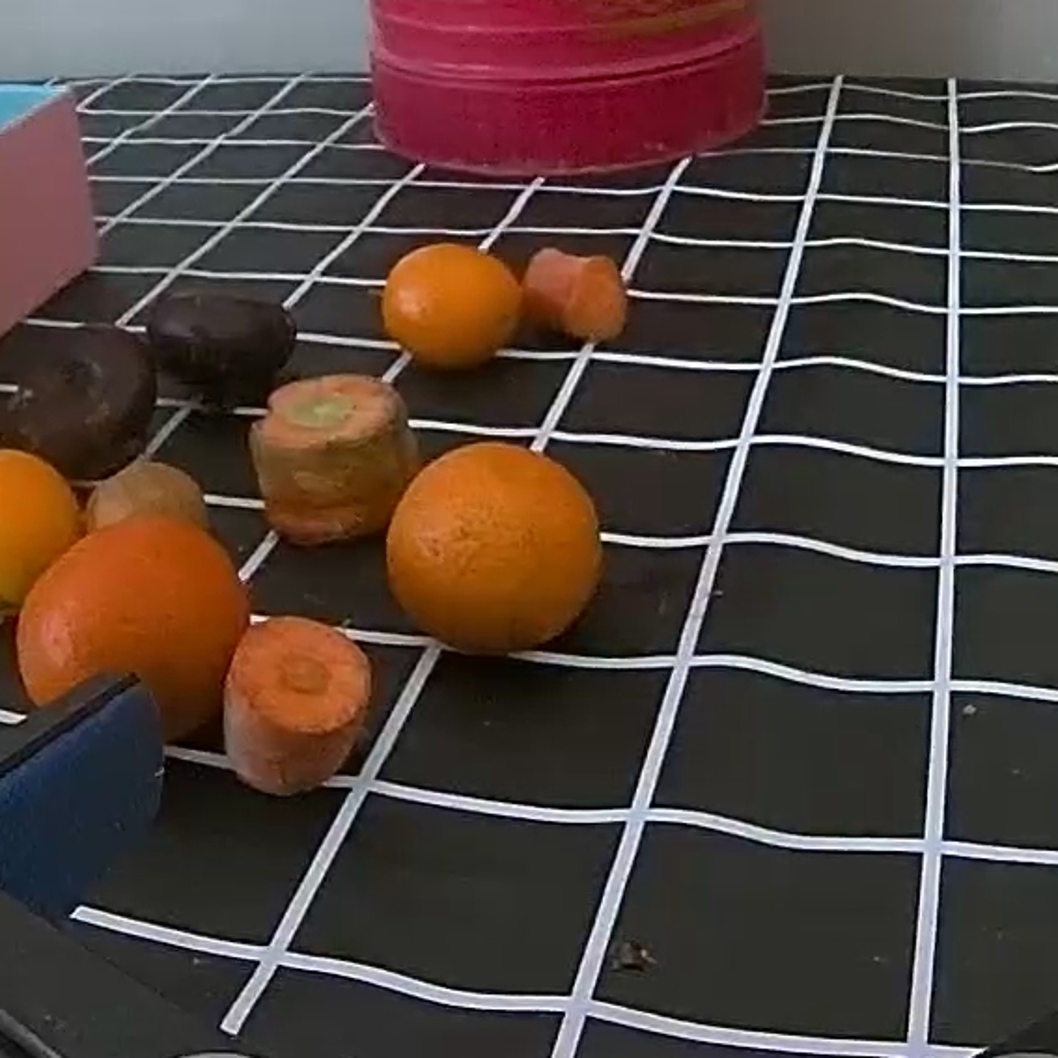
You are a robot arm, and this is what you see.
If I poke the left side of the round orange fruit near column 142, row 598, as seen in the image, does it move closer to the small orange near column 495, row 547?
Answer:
yes
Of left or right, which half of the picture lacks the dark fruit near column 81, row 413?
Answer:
right
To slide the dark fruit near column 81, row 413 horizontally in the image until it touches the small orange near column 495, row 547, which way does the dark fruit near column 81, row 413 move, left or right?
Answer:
right
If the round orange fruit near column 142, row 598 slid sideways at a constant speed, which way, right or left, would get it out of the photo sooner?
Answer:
left
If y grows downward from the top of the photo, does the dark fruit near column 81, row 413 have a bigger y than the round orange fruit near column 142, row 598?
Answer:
no
